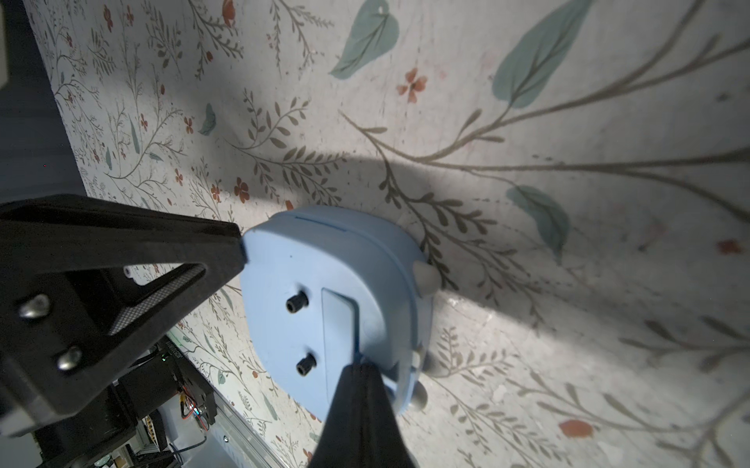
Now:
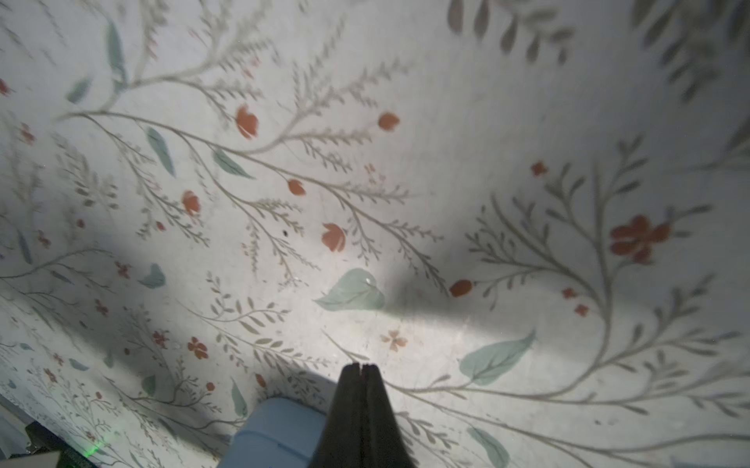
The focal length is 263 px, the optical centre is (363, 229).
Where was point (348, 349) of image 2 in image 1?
[364, 126]
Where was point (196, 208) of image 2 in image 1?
[232, 15]
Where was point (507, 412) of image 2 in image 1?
[563, 139]
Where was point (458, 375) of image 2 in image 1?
[491, 104]
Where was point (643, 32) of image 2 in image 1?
out of view
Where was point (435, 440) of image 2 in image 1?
[466, 226]
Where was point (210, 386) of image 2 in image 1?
hidden
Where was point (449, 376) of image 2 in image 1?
[480, 110]
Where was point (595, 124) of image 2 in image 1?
out of view
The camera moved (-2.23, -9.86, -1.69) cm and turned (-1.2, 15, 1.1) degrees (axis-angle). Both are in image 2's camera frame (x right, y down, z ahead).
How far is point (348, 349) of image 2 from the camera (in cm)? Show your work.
Match in image 1: (364, 126)
Lens distortion: small
With the camera's turn undone = (364, 126) rotated by (1.2, -15, -1.1) degrees = (291, 116)
Shift in y = 116 − 349 = -233 px
Pixels from centre = 116 − 229 = -113 px
Depth = (focal length × move down − pixels from centre × move ahead) ÷ shift = (263 × (-9.86) − (-113) × (-1.69)) ÷ (-233) = (-2593.18 − 190.97) ÷ (-233) = -2784.15 ÷ (-233) = 11.9 cm
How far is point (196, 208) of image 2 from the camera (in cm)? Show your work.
Match in image 1: (232, 15)
Lens distortion: small, but non-square pixels can throw off triangulation
Depth by eye ≈ 13.2 cm
